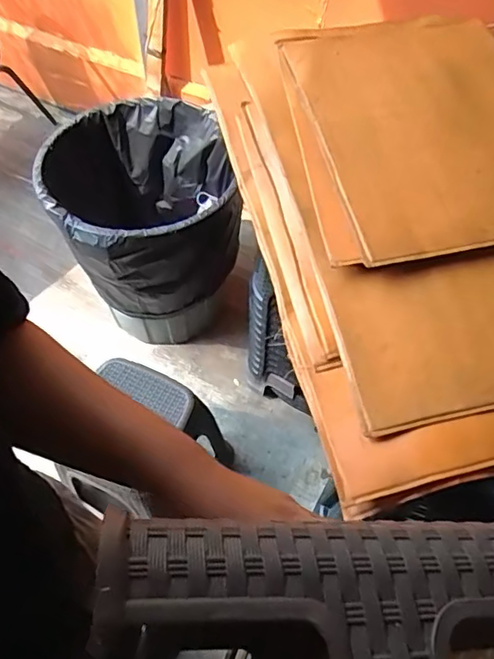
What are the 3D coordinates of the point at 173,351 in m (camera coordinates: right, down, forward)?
(-0.236, 0.070, 1.680)

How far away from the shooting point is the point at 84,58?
1.809 meters

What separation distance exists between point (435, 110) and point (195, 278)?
766 mm

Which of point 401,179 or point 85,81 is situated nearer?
point 401,179

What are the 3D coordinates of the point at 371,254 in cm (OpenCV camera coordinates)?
(16.8, -10.1, 70.2)

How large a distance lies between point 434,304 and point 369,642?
1.665 ft

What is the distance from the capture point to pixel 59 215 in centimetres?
120.9

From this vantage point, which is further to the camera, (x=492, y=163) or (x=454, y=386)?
(x=492, y=163)

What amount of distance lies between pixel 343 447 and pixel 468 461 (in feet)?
0.495

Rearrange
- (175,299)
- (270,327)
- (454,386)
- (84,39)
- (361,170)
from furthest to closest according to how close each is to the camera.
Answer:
1. (84,39)
2. (175,299)
3. (270,327)
4. (361,170)
5. (454,386)

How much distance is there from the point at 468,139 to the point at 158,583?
774mm

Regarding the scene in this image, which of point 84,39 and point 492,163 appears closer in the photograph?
point 492,163

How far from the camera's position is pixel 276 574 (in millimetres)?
268

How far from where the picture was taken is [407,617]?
0.267 m

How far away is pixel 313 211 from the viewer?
77.1 centimetres

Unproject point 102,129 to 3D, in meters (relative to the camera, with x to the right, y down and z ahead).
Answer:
(-0.387, -0.534, 1.395)

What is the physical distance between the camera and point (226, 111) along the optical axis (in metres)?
0.889

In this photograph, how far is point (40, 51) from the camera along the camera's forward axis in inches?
73.00

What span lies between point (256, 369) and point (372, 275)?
84.9 centimetres

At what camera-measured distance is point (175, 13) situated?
1472 millimetres

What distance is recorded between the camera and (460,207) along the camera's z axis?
2.421 feet

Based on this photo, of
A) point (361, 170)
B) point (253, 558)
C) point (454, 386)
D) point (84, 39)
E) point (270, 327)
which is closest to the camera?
point (253, 558)

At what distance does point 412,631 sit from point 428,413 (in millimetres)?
420
